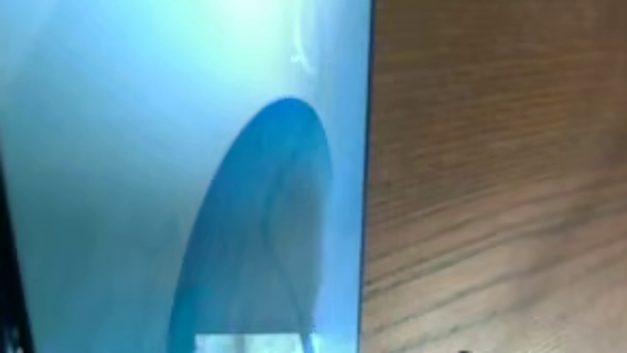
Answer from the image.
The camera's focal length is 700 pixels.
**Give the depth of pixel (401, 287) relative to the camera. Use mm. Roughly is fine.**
146 mm

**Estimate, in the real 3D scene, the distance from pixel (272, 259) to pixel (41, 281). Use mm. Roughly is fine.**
38 mm

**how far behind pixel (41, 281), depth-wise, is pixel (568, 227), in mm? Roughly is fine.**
140 mm

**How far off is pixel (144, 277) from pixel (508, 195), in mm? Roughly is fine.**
115 mm

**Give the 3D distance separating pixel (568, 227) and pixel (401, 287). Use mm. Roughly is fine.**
79 mm

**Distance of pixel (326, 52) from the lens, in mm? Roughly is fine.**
94 mm

